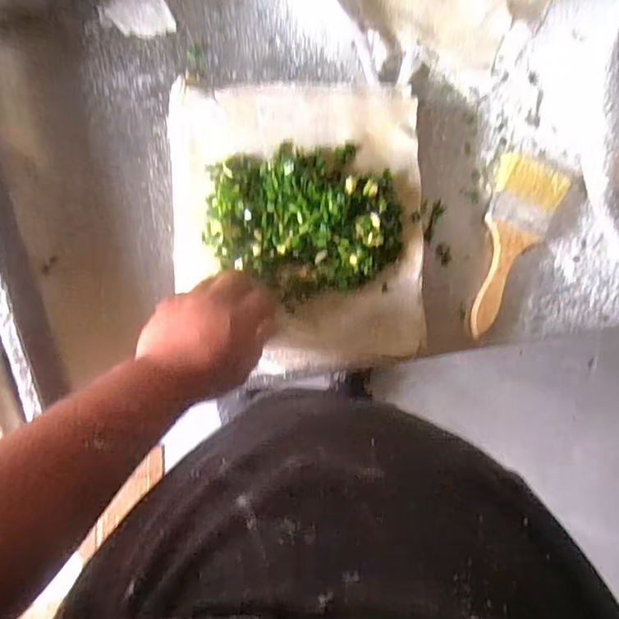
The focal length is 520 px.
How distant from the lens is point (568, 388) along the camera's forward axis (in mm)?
1458

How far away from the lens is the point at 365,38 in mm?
554

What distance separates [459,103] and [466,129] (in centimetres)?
3.0

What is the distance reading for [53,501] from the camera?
0.335 meters

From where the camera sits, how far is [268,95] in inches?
19.99

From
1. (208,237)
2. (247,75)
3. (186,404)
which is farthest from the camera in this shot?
(247,75)

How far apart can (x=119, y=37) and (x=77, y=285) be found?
251mm

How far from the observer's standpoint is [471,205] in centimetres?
57.3

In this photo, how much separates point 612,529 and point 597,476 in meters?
0.140

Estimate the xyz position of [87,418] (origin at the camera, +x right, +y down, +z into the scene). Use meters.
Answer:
(-0.147, 0.072, 0.346)

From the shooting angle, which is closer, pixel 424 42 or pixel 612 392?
pixel 424 42

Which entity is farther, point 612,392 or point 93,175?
point 612,392

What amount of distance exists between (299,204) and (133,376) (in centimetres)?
21.7

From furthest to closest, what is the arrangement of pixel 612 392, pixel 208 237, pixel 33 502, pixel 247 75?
pixel 612 392 > pixel 247 75 > pixel 208 237 > pixel 33 502

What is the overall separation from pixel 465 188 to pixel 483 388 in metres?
1.002

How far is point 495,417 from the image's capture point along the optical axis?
1462 mm

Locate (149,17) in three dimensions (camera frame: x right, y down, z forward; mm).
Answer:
(-162, -294, 526)

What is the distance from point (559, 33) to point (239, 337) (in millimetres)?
510

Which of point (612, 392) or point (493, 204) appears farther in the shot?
point (612, 392)

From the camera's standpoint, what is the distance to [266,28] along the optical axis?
0.544 metres

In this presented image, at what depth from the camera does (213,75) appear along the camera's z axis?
53.6cm

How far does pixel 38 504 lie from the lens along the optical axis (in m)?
0.327

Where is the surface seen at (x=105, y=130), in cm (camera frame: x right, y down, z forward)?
(-20.4, -17.8, 52.1)
